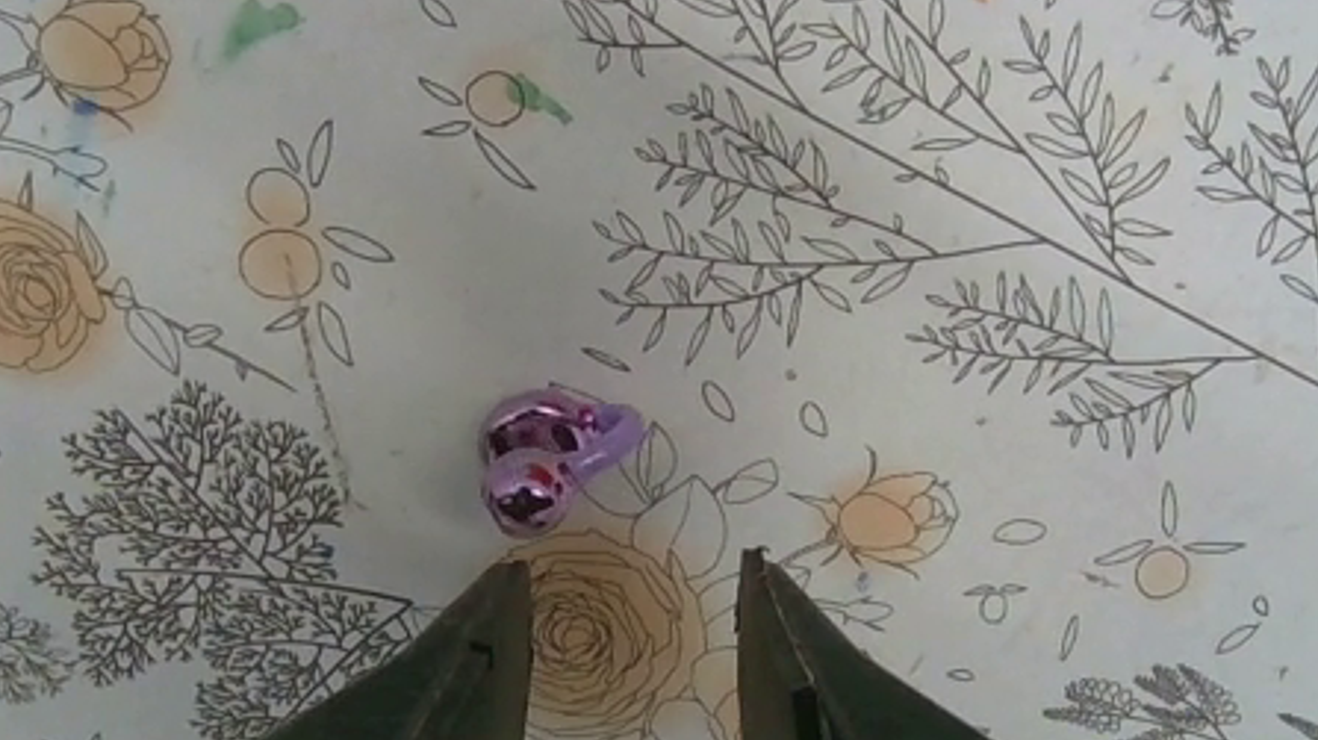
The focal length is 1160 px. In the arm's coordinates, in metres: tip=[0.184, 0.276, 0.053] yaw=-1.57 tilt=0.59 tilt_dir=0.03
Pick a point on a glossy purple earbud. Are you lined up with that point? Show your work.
Glossy purple earbud: pixel (546, 440)
Where the gripper would land: (642, 488)
Error right in the image ≈ -0.014 m
Error up in the image ≈ 0.011 m
Image right, in the arm's axes = (cos(yaw), sin(yaw)) = (cos(-1.57), sin(-1.57)) = (0.001, -1.000)
Image up, in the arm's axes = (-sin(yaw), cos(yaw)) = (1.000, 0.001)
Move = error right × image right + error up × image up = -0.014 × (0.001, -1.000) + 0.011 × (1.000, 0.001) = (0.011, 0.014) m
Goal = tip + move = (0.184, 0.276) + (0.011, 0.014) = (0.195, 0.290) m
Length of the move = √(0.011² + 0.014²) = 0.018 m
Lined up (within 0.02 m)? 0.018 < 0.02, so yes
